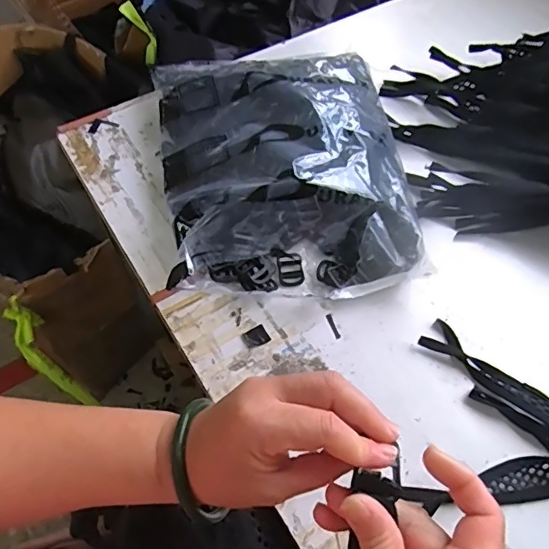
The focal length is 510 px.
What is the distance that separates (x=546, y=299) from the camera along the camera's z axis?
54.3 cm

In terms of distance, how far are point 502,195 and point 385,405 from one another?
0.884ft

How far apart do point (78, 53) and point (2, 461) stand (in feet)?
3.079

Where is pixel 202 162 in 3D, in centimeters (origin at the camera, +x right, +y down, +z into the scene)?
(-7.8, -12.0, 54.6)

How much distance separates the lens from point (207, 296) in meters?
0.516

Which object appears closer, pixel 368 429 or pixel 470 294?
pixel 368 429

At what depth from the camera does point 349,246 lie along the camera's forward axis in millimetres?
525

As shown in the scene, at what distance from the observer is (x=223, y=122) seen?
1.879ft

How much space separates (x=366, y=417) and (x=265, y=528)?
21.5 centimetres

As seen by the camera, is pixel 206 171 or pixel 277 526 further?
pixel 206 171

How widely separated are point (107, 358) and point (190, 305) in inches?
24.23

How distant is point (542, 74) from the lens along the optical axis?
0.577 metres

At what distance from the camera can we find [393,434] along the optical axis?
281mm

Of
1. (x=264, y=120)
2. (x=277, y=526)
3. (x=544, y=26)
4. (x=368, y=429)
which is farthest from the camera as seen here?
(x=544, y=26)

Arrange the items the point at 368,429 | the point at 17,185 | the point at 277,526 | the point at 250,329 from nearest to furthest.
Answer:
the point at 368,429 → the point at 277,526 → the point at 250,329 → the point at 17,185

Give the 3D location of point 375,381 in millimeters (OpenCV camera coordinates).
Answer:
(97, 103, 486)

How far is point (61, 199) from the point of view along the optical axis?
1011mm

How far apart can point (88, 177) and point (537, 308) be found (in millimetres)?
517

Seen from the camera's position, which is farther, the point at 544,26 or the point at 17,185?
the point at 17,185

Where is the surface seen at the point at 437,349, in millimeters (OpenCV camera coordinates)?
(159, 73, 495)

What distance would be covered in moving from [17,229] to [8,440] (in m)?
0.823

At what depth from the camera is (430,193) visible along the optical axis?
574 mm

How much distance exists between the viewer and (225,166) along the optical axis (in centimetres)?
53.4
